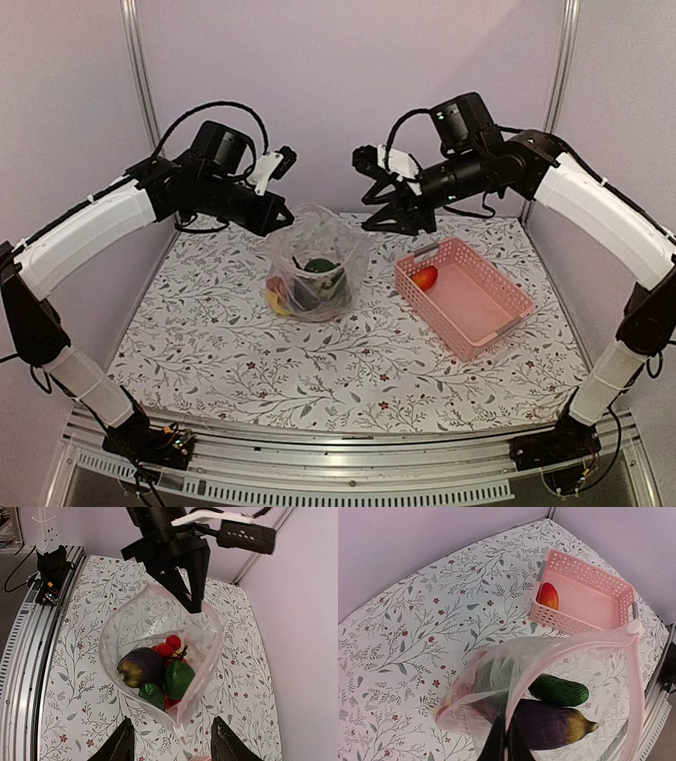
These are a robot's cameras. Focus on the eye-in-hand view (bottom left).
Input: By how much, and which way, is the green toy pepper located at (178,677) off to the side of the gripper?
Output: Right by 15 mm
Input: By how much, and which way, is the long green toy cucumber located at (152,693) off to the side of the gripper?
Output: Left by 25 mm
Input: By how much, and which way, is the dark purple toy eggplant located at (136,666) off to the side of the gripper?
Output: Left by 47 mm
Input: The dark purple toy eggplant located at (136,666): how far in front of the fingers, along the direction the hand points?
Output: 141 mm
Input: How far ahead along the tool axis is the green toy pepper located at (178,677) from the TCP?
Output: 188 mm
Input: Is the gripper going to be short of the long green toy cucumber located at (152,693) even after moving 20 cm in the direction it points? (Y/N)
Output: N
